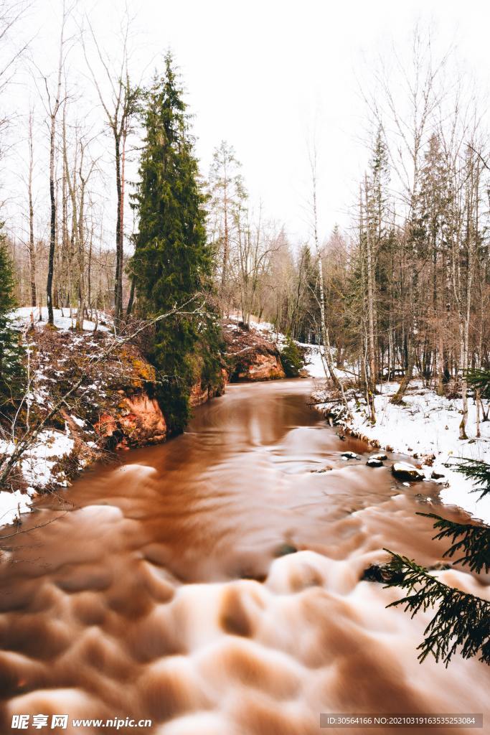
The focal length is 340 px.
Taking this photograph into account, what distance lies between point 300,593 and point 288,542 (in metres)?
1.10

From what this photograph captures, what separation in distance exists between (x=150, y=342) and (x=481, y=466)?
11.5m

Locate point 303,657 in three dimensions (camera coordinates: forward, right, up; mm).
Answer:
(3977, 688, -3393)

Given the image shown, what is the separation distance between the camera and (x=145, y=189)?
12703mm

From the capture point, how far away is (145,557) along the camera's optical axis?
5590mm

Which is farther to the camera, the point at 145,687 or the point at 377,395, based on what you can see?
the point at 377,395

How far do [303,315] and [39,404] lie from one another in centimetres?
3605

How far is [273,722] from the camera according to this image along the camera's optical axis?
3.26 meters

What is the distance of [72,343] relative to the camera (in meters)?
12.0

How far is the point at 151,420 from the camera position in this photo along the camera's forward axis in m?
11.1

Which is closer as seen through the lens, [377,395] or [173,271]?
[173,271]

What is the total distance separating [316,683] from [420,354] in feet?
71.7

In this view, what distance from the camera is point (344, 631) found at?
4.30 metres

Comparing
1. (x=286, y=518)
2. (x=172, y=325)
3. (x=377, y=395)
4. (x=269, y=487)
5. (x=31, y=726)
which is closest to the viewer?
(x=31, y=726)

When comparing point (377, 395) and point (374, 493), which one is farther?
point (377, 395)

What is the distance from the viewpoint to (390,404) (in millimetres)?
14031

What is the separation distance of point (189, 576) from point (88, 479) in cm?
416

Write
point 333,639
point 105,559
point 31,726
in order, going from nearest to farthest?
point 31,726
point 333,639
point 105,559

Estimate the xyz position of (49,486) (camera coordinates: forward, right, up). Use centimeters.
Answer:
(727, -419, -254)

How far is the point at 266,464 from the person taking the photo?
32.6 ft

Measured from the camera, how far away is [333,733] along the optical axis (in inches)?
125

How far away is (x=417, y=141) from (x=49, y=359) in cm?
1449

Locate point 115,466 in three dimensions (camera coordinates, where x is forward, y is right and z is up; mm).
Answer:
(8945, -3416, -2614)
